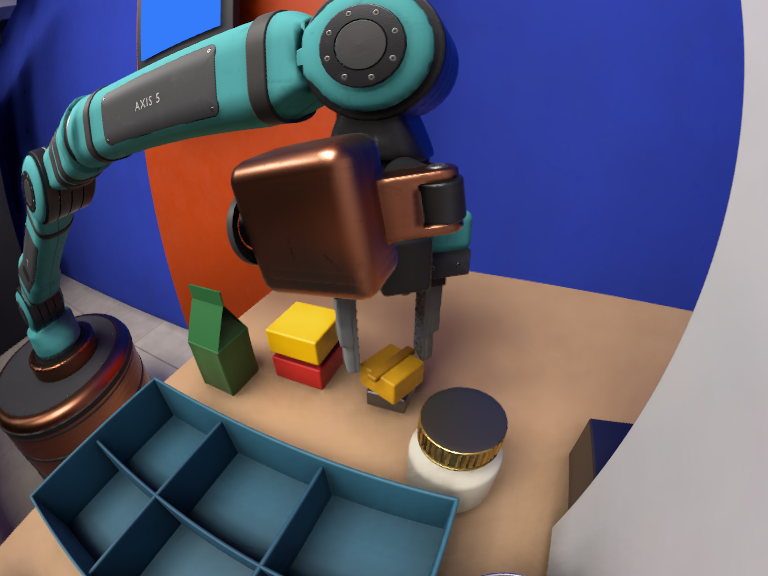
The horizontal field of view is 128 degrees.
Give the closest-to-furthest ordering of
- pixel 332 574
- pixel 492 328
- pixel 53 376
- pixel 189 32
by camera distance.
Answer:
pixel 332 574, pixel 492 328, pixel 189 32, pixel 53 376

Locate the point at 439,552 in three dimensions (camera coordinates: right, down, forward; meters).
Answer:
(0.028, 0.136, 0.139)

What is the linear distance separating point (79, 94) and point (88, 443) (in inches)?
85.92

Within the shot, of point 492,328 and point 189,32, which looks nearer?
point 492,328

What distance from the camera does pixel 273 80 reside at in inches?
6.91

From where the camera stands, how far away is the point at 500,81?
26.62 inches

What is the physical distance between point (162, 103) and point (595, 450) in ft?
1.34

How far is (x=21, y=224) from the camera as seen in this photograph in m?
2.56

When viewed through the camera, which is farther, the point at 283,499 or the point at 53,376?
the point at 53,376

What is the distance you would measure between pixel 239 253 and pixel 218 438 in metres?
0.15

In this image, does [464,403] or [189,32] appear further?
[189,32]

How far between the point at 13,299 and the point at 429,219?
9.036ft

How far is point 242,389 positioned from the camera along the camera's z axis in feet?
1.02

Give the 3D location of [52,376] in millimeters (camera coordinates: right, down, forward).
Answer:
(-934, 249, 628)

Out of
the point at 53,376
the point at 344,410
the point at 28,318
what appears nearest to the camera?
the point at 344,410

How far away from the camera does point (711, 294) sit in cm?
7.8

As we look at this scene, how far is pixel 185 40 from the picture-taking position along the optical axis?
0.46m

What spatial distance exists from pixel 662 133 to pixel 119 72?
2027mm

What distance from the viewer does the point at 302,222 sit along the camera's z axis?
13.2 centimetres

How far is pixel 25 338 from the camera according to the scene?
1.43 m

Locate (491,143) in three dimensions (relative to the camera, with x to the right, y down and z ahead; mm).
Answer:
(260, -349, 756)

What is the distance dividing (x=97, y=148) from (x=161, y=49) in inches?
16.98

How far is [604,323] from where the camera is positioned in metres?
0.40
